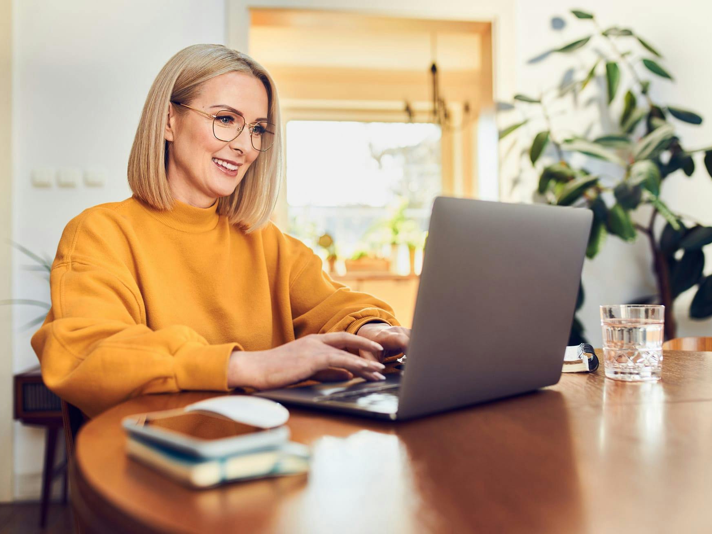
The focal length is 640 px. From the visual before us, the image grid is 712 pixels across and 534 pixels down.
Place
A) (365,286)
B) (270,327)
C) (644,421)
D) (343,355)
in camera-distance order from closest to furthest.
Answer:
(644,421) → (343,355) → (270,327) → (365,286)

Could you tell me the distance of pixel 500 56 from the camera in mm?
3305

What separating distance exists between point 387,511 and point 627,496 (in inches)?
7.0

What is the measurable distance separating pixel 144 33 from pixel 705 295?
290 cm

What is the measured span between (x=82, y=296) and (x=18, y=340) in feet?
7.42

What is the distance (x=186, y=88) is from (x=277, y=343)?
561mm

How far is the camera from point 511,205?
75 centimetres

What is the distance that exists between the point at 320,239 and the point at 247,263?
4.10m

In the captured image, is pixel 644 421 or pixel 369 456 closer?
pixel 369 456

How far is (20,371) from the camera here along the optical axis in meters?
2.88

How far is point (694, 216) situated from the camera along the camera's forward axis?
133 inches

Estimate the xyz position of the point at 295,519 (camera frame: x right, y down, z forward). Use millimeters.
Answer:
(-39, 164, 414)

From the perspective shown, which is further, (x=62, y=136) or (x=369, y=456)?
(x=62, y=136)

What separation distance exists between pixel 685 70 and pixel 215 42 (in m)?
2.46

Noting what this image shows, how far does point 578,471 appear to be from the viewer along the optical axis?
0.52m

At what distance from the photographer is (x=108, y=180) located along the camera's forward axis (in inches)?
117

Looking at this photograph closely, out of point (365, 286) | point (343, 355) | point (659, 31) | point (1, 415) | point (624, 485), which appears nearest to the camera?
point (624, 485)

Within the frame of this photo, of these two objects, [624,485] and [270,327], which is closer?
[624,485]

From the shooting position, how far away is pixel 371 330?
1.16 meters

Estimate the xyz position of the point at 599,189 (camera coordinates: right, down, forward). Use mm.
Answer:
(1158, -366, 3048)

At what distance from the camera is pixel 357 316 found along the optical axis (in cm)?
124

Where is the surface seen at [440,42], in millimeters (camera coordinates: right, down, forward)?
(643, -1716, 4891)

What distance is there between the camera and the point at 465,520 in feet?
1.36
